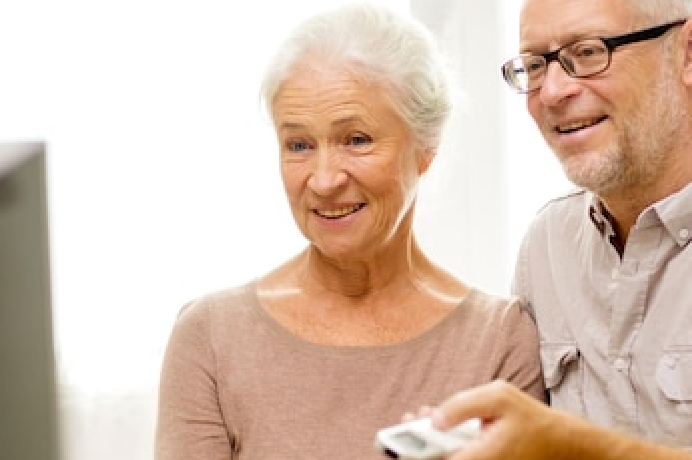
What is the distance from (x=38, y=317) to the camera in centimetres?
63

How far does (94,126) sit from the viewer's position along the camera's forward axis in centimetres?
303

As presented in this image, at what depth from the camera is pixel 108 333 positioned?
298 cm

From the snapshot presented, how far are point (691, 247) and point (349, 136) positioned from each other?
1.52 ft

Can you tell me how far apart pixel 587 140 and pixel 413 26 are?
12.5 inches

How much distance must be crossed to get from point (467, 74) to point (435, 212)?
0.27 metres

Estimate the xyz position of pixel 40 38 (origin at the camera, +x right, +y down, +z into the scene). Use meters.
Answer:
(-0.56, -0.35, 3.07)

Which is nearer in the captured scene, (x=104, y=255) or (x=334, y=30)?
(x=334, y=30)

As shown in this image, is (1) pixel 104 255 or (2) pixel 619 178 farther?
(1) pixel 104 255

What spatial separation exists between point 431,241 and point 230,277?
15.0 inches

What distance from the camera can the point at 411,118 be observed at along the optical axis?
7.00 feet

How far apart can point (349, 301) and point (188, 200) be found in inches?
34.8

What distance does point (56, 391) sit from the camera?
2.08 ft

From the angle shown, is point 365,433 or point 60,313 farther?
point 60,313

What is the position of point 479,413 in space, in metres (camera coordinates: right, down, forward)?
(0.12, 0.17, 1.51)

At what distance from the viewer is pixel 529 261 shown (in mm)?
2182

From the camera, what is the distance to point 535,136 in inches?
118

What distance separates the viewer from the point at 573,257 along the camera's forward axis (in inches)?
82.6

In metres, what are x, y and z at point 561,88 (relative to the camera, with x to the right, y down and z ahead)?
(0.26, -0.17, 1.98)

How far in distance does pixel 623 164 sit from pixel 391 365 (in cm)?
40

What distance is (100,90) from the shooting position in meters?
3.04
